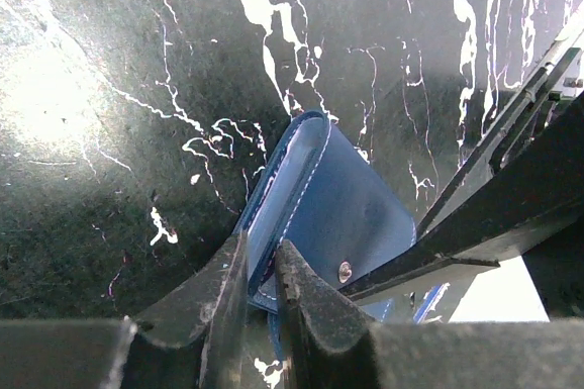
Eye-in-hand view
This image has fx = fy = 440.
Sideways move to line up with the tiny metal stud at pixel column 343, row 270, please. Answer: Approximately 4 cm right.
